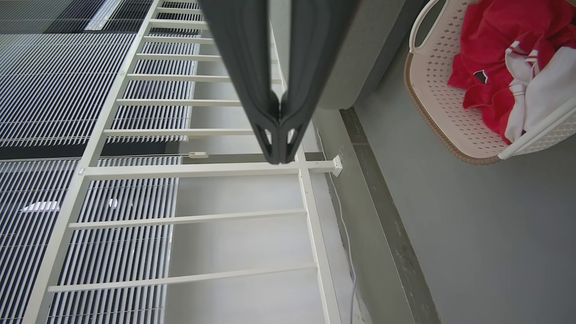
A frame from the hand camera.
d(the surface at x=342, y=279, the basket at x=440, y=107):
0.74 m
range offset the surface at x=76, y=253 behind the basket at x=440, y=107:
0.24 m
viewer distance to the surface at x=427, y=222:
0.57 m
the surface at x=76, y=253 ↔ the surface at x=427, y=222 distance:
1.03 m
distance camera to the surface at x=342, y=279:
0.89 m
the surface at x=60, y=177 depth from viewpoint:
0.83 m
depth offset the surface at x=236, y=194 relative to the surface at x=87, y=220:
0.32 m
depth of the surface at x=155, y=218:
0.72 m
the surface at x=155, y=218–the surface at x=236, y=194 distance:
0.38 m
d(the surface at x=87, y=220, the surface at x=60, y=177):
0.27 m
